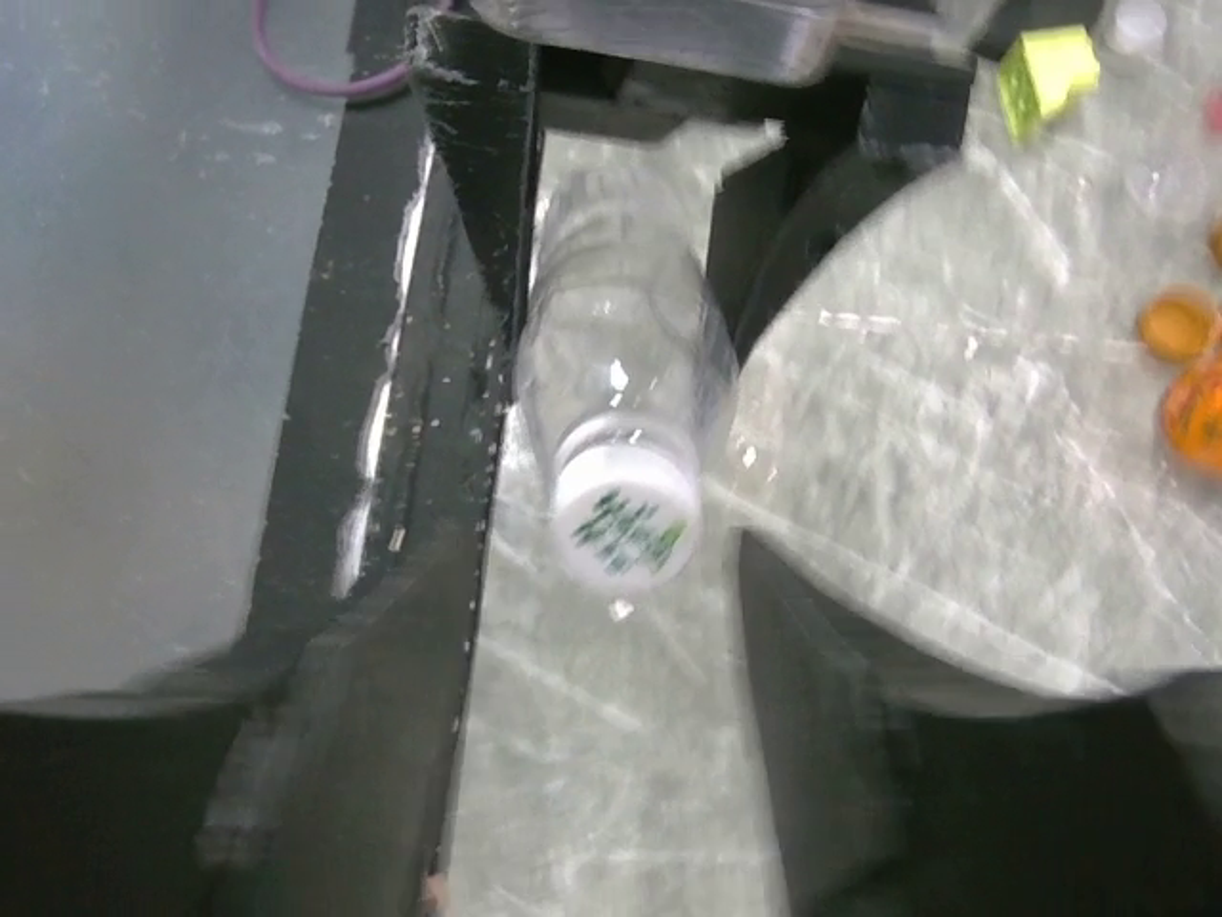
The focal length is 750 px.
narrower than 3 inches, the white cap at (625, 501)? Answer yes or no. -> Yes
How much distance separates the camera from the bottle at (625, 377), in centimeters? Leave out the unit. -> 17
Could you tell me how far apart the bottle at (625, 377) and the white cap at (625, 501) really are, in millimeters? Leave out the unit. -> 37
